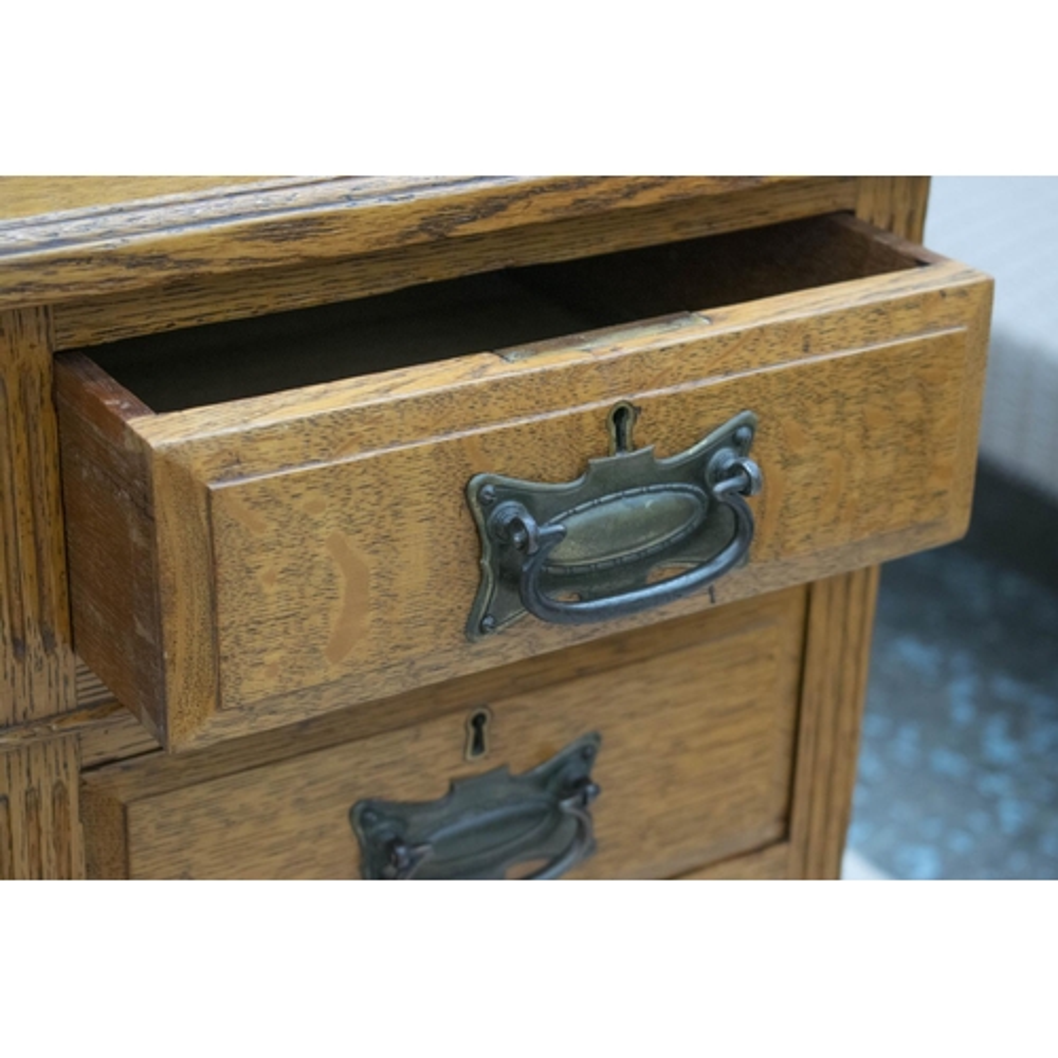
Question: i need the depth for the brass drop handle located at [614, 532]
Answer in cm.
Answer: 117.2cm

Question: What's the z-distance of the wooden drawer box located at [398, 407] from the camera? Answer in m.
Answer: 1.115m

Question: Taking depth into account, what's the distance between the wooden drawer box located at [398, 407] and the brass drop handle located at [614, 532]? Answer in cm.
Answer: 10.6cm

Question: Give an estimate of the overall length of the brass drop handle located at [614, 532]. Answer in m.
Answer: 0.111m

